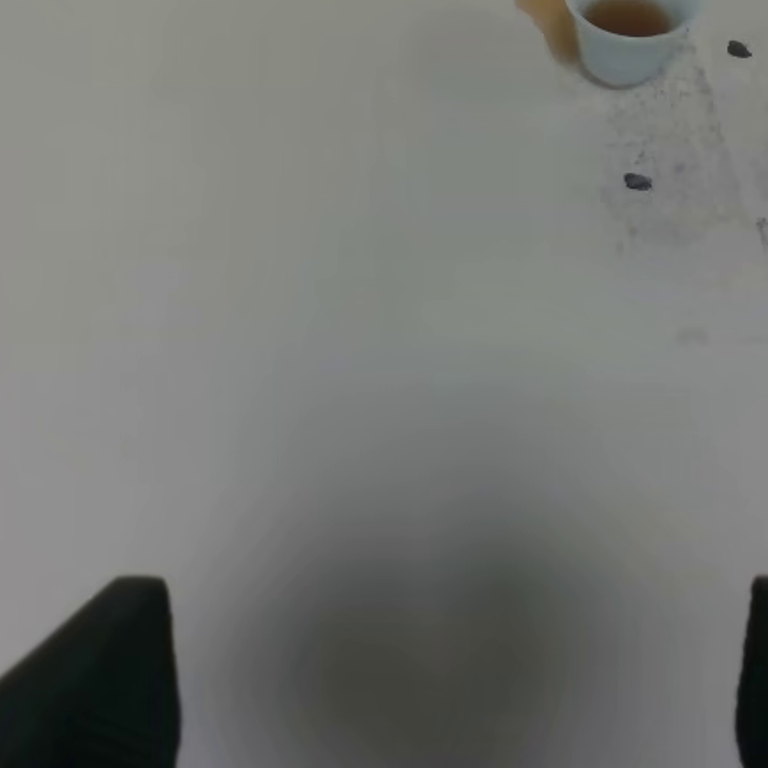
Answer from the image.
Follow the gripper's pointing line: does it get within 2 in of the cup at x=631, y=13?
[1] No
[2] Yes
[1] No
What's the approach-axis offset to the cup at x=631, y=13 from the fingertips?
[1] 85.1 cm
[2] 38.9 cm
[2] 38.9 cm
